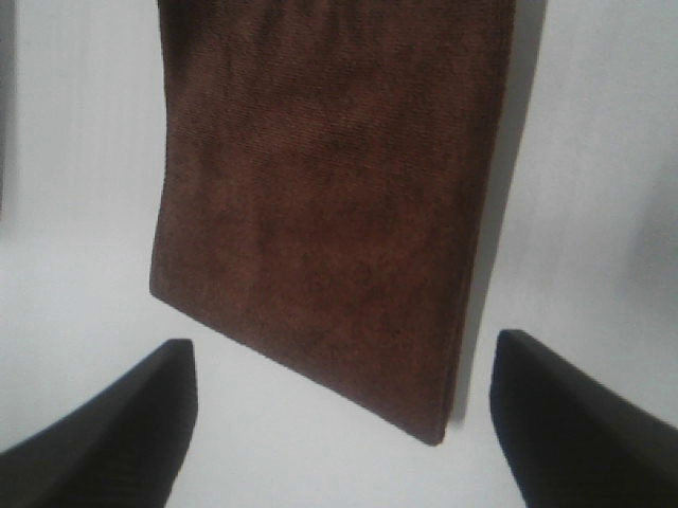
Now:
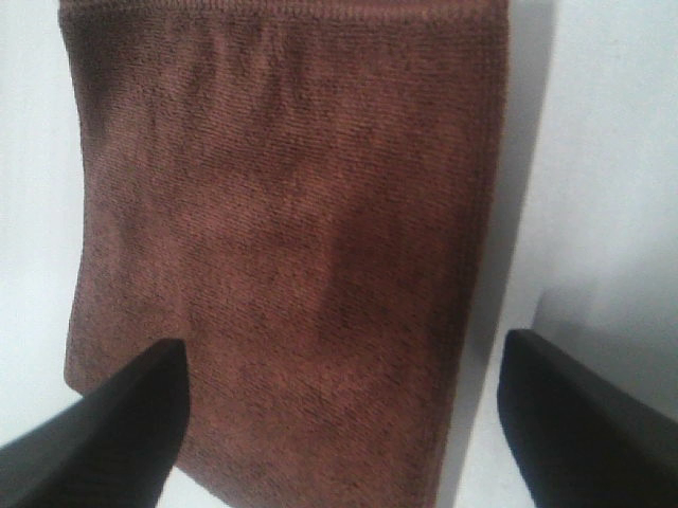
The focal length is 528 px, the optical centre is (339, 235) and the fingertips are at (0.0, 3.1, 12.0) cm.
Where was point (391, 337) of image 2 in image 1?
[425, 209]
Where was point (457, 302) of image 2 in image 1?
[478, 170]
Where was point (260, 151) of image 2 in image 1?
[319, 76]
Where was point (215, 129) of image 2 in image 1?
[282, 62]
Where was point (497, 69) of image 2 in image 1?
out of view
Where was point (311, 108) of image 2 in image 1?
[363, 36]
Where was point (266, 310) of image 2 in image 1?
[324, 205]
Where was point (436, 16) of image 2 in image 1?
out of view
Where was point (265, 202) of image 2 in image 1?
[323, 118]
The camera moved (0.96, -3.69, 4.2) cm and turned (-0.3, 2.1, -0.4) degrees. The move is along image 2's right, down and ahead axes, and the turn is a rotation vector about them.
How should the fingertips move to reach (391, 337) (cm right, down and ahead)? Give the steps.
In image 1: (425, 209)
Lens distortion: small
Corrected for the turn = (425, 209) rotated by (0.3, -2.1, 0.4) degrees = (405, 207)
Shift in y = 207 - 337 = -130 px
Pixels from centre = 207 - 235 = -28 px
Depth = (focal length · move down - pixels from centre · move ahead) / shift = (528 · (-3.69) - (-28) · 4.2) / (-130) = (-1948.32 - (-117.6)) / (-130) = -1830.72 / (-130) = 14.1 cm
Right of the camera = (x - centre x) · depth / focal length = (391 - 339) · 14.1 / 528 = 1.4 cm
Down from the camera = (y - centre y) · depth / focal length = (337 - 235) · 14.1 / 528 = 2.7 cm
Offset = (right, down, depth) - fingertips = (1.4, 2.7, 14.1) - (0.0, 3.1, 12.0) = (1.4, -0.4, 2.1) cm
Between the fingers? no
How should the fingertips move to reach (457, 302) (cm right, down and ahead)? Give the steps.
In image 1: (478, 170)
Lens distortion: small
Corrected for the turn = (478, 170) rotated by (0.3, -2.1, 0.4) degrees = (458, 169)
Shift in y = 169 - 302 = -133 px
Pixels from centre = 169 - 235 = -66 px
Depth = (focal length · move down - pixels from centre · move ahead) / shift = (528 · (-3.69) - (-66) · 4.2) / (-133) = (-1948.32 - (-277.2)) / (-133) = -1671.12 / (-133) = 12.6 cm
Right of the camera = (x - centre x) · depth / focal length = (457 - 339) · 12.6 / 528 = 2.8 cm
Down from the camera = (y - centre y) · depth / focal length = (302 - 235) · 12.6 / 528 = 1.6 cm
Offset = (right, down, depth) - fingertips = (2.8, 1.6, 12.6) - (0.0, 3.1, 12.0) = (2.8, -1.5, 0.6) cm
Between the fingers? maybe
